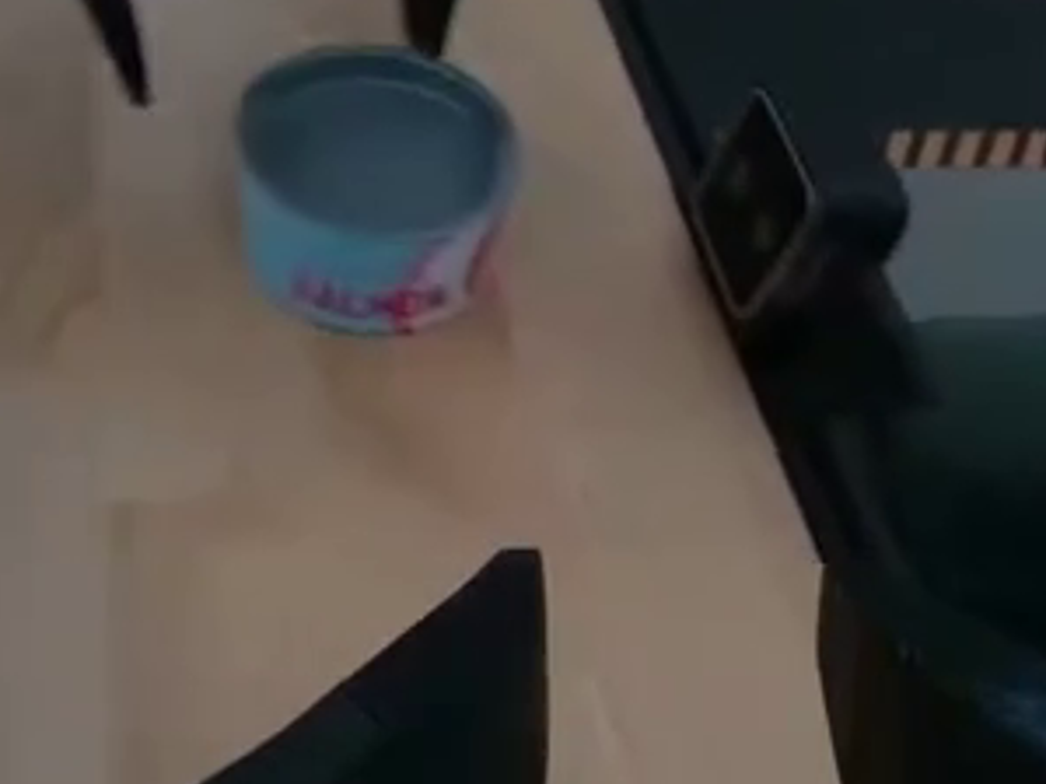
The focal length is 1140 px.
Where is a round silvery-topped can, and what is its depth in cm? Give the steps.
Location: (376, 131)
Endpoints: (377, 50), (377, 334)
Size in pixels = 334 - 50 = 284 px
Actual size ≈ 7.1 cm
Depth = focal length × actual size / size in pixels = 1140 × 7.1 / 284 = 28.5 cm
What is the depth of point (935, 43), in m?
2.06
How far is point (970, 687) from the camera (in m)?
0.08
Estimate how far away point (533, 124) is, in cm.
32.8
